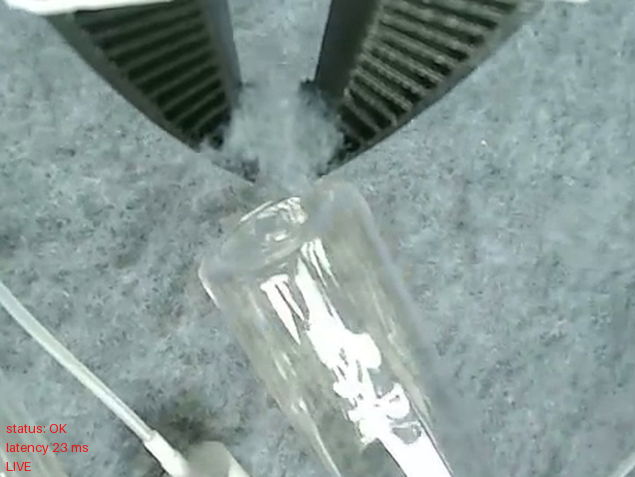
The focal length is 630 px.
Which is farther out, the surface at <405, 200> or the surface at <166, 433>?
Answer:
Comparing how far the surface at <405, 200> and the surface at <166, 433> are from the camera, the farther is the surface at <405, 200>.
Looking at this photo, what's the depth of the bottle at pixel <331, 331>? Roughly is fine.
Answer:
The distance between the camera and the bottle at pixel <331, 331> comes out to 15 cm.
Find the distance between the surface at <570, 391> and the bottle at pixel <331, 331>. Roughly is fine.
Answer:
A straight line from the surface at <570, 391> to the bottle at pixel <331, 331> would be 12 cm long.
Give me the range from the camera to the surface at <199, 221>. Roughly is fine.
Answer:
Seen from the camera, the surface at <199, 221> lies at a depth of 16 cm.
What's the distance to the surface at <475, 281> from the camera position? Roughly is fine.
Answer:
The camera sees the surface at <475, 281> at a depth of 20 cm.
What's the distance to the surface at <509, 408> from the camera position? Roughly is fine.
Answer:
From the viewpoint of this photo, the surface at <509, 408> is 21 cm away.
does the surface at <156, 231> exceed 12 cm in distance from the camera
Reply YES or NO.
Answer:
YES
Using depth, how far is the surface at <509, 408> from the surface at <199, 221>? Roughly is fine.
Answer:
A straight line from the surface at <509, 408> to the surface at <199, 221> would be 12 cm long.
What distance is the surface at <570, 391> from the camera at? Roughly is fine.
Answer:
The surface at <570, 391> appears at a camera distance of 22 cm.
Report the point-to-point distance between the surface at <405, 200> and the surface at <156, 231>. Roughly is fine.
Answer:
Measured point to point, the surface at <405, 200> and the surface at <156, 231> are 7 cm apart.
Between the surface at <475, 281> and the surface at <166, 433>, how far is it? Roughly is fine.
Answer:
Straight-line distance, the surface at <166, 433> to the surface at <475, 281>: 10 cm.
